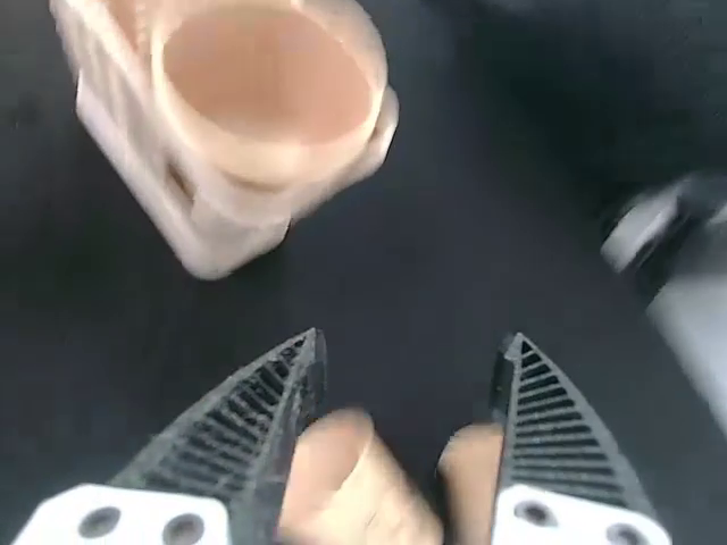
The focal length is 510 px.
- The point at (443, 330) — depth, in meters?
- I'd say 0.376 m.
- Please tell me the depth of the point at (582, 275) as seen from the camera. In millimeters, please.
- 426 mm.
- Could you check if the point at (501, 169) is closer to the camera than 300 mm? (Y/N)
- N.
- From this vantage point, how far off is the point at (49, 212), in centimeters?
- Around 28.5 cm.
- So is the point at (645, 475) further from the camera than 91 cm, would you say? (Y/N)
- N.
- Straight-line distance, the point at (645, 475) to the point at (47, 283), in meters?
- I'd say 0.467 m.
